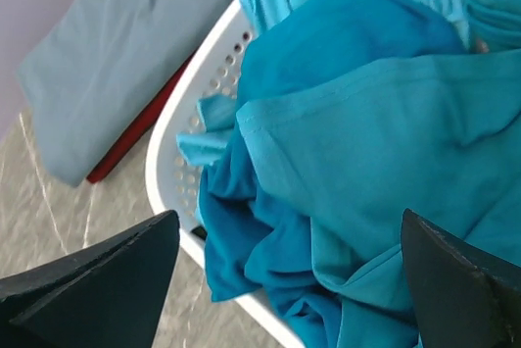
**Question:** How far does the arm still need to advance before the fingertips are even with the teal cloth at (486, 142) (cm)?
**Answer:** 9.8

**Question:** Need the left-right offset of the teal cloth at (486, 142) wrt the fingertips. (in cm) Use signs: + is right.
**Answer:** 12.6

